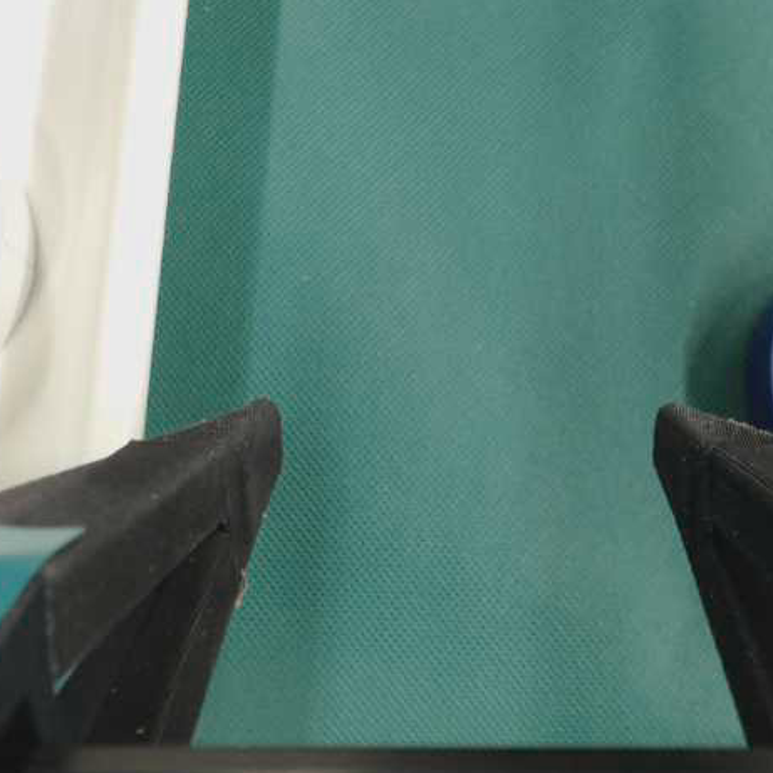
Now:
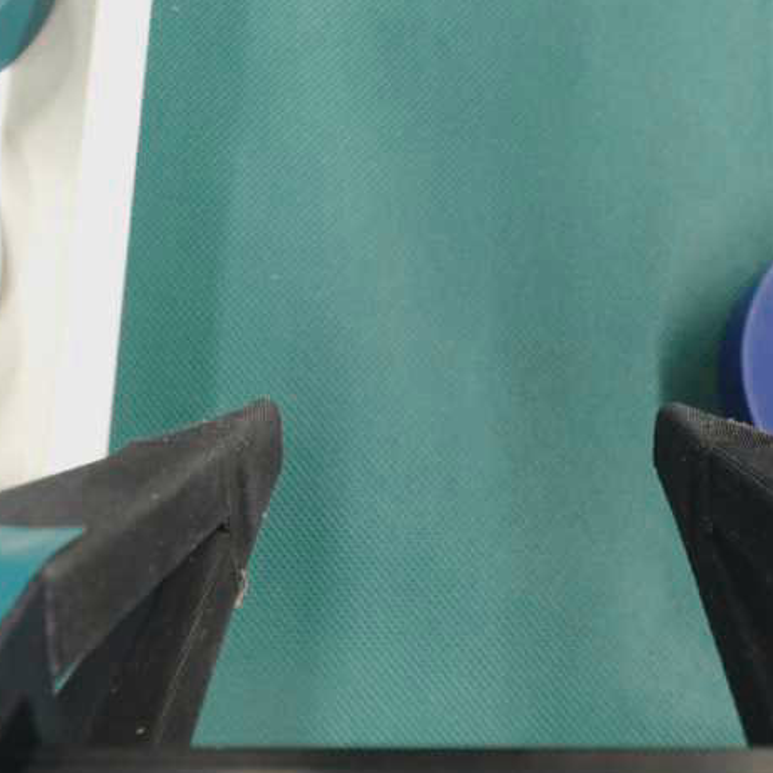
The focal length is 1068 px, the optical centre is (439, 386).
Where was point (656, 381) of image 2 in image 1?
[683, 387]
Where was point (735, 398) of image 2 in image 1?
[763, 407]
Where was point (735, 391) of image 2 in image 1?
[764, 400]
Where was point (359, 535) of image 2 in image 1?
[385, 537]
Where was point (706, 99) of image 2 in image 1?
[735, 107]
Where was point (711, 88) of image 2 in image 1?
[740, 96]
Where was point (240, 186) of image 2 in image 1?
[270, 187]
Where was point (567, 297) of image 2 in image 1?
[595, 303]
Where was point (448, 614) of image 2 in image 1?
[473, 617]
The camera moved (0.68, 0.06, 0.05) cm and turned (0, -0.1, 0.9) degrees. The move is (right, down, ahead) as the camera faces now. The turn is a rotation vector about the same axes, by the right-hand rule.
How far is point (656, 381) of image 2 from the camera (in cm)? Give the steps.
Same point in image 1: (683, 387)
Lens distortion: small
Without the rotation = (683, 387) rotated by (0, 0.1, -0.9) degrees = (685, 383)
Disparity in x = 685 - 656 = 29 px
Pixels from centre = 685 - 439 = 246 px
Depth = (focal length * move right - pixels from centre * move ahead) / disparity = (1068 * 0.68 - 246 * 0.05) / 29 = (726.24 - 12.3) / 29 = 713.94 / 29 = 24.6 cm
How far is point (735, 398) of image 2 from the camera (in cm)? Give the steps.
Same point in image 1: (763, 407)
Lens distortion: small
Without the rotation = (763, 407) rotated by (0, 0.1, -0.9) degrees = (765, 402)
Disparity in x = 765 - 735 = 30 px
Pixels from centre = 765 - 439 = 326 px
Depth = (focal length * move right - pixels from centre * move ahead) / disparity = (1068 * 0.68 - 326 * 0.05) / 30 = (726.24 - 16.3) / 30 = 709.94 / 30 = 23.7 cm
